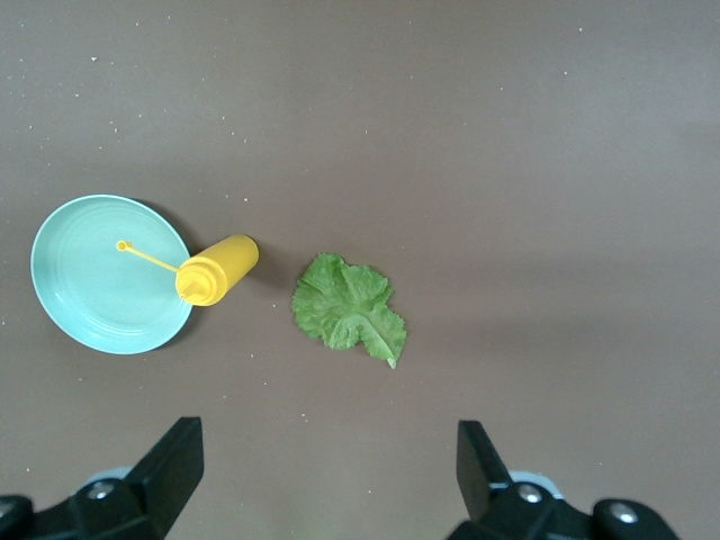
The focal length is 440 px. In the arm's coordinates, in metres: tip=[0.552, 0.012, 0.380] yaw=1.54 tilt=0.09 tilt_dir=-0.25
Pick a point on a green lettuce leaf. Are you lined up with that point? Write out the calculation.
Green lettuce leaf: at (341, 308)
Spot straight below the gripper: (357, 257)
Error right in the picture ≈ -0.020 m
Error up in the picture ≈ -0.063 m
Picture right, in the arm's axes = (cos(yaw), sin(yaw)) = (cos(1.54), sin(1.54)) = (0.031, 1.000)
Picture up, in the arm's axes = (-sin(yaw), cos(yaw)) = (-1.000, 0.031)
Move = error right × picture right + error up × picture up = -0.020 × (0.031, 1.000) + (-0.063) × (-1.000, 0.031) = (0.062, -0.022) m
Target = tip + move = (0.552, 0.012) + (0.062, -0.022) = (0.614, -0.010) m
Length of the move = √(0.062² + (-0.022)²) = 0.066 m
Lined up (within 0.02 m)? 0.066 ≥ 0.02, so no
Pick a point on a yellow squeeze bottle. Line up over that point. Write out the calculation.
Yellow squeeze bottle: at (208, 275)
Spot straight below the gripper: (357, 257)
Error right in the picture ≈ -0.130 m
Error up in the picture ≈ 0.011 m, ignoring height (the point only appears below the landing spot because of the viewpoint)
Picture right, in the arm's axes = (cos(yaw), sin(yaw)) = (cos(1.54), sin(1.54)) = (0.031, 1.000)
Picture up, in the arm's axes = (-sin(yaw), cos(yaw)) = (-1.000, 0.031)
Move = error right × picture right + error up × picture up = -0.130 × (0.031, 1.000) + 0.011 × (-1.000, 0.031) = (-0.015, -0.130) m
Target = tip + move = (0.552, 0.012) + (-0.015, -0.130) = (0.537, -0.118) m
Length of the move = √((-0.015)² + (-0.130)²) = 0.131 m
Lined up before the move (within 0.02 m)? 0.131 ≥ 0.02, so no
